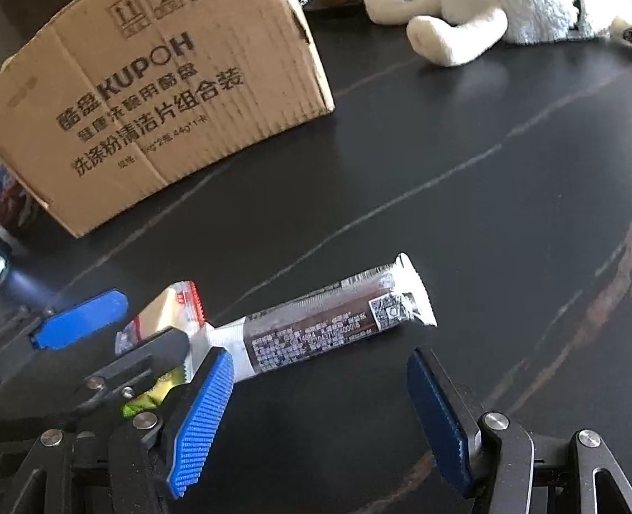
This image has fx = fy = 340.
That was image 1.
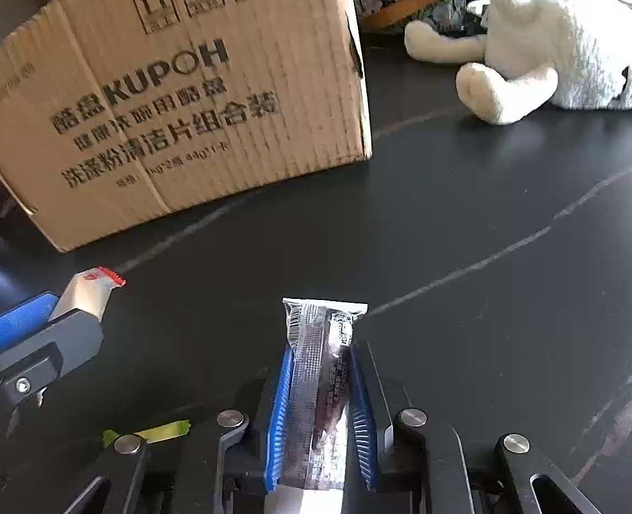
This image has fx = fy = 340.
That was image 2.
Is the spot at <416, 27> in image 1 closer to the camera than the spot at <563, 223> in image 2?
No.
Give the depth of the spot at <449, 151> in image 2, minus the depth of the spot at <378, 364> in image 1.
7.3 cm.
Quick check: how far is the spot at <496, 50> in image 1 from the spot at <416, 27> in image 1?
8.1 cm.
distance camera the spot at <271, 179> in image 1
20.5 cm.
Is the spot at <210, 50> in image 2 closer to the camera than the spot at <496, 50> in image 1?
Yes.
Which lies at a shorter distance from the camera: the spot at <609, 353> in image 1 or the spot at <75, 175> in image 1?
The spot at <609, 353> in image 1.
